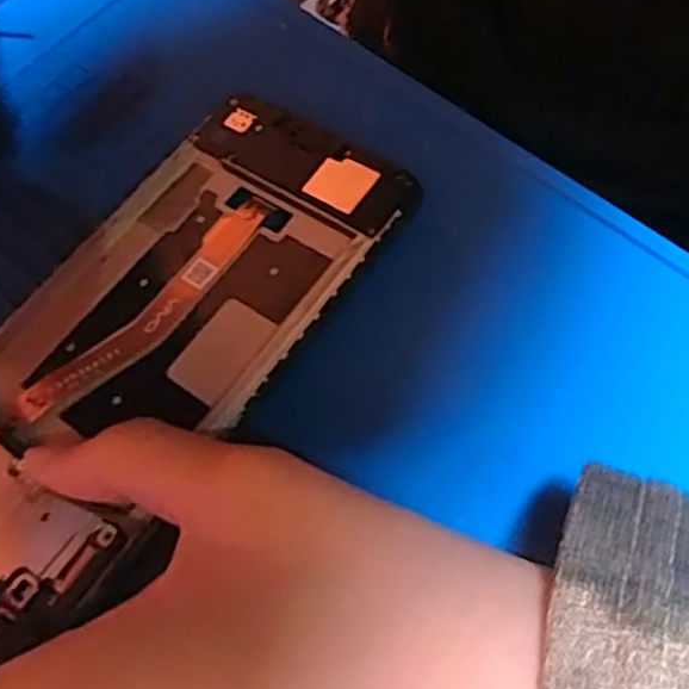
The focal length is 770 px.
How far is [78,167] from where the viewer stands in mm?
225

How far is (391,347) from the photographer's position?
191 millimetres

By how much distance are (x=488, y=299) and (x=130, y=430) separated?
8.9 cm

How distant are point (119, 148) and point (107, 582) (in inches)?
4.64

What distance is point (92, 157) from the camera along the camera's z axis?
0.741 feet

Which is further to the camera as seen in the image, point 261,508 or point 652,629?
point 261,508

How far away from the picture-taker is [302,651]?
12.6 centimetres

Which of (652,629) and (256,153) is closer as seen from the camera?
(652,629)

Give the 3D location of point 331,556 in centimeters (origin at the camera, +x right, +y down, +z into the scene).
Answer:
(-0.1, 3.5, 13.8)

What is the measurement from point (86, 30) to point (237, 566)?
189 millimetres

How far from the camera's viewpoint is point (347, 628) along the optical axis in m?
0.129

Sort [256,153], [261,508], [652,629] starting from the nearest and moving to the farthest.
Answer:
[652,629]
[261,508]
[256,153]

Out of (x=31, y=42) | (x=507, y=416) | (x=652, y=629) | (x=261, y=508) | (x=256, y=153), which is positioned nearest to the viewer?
(x=652, y=629)

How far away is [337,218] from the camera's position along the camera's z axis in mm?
196

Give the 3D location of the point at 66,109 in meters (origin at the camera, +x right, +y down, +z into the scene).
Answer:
(-0.080, -0.071, 0.236)

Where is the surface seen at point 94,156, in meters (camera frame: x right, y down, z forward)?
(-0.069, -0.054, 0.226)

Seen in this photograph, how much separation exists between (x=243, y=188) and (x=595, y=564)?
132mm

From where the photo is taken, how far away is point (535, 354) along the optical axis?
0.190m

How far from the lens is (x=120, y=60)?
24.4cm

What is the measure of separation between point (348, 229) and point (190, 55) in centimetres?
9.0

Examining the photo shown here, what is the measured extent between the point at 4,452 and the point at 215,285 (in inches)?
2.31

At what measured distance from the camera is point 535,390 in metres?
0.187

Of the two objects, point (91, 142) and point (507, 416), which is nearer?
point (507, 416)
